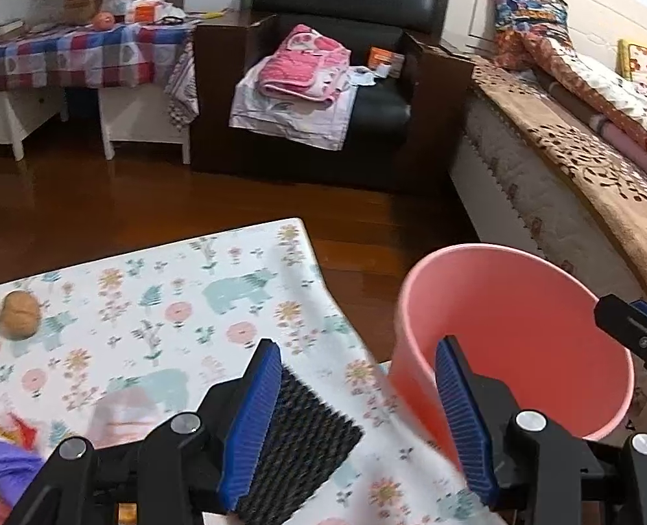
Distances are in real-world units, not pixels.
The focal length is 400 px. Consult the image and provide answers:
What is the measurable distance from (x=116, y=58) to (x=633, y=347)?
4.897 ft

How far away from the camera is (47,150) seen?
1468 millimetres

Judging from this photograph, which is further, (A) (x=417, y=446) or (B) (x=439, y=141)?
(B) (x=439, y=141)

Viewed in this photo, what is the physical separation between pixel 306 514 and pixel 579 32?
84.20 inches

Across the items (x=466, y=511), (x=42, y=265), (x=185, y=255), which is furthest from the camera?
(x=42, y=265)

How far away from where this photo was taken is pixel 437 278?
0.360 metres

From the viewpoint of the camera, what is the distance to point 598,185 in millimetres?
624

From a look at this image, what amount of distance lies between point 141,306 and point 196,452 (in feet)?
0.900

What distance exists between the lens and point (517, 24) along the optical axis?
1.332 metres

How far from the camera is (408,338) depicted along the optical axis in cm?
27.2

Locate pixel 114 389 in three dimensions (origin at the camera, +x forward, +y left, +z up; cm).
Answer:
(25.6, 15.5, -9.3)

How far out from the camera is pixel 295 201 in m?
1.322

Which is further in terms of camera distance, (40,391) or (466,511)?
(40,391)

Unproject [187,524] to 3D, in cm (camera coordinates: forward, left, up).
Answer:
(5.3, 2.3, -4.3)

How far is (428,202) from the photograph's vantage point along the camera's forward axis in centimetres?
139.4

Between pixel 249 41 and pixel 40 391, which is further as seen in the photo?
pixel 249 41

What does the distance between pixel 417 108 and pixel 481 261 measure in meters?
0.964

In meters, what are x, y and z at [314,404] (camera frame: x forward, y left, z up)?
(0.258, 0.007, -0.095)

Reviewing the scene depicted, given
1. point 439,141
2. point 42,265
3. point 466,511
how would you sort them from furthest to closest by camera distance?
1. point 439,141
2. point 42,265
3. point 466,511

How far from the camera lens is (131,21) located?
1168mm

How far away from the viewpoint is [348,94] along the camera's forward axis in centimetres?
118.3

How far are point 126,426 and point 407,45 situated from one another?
150.8cm

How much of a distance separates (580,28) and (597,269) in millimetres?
1596
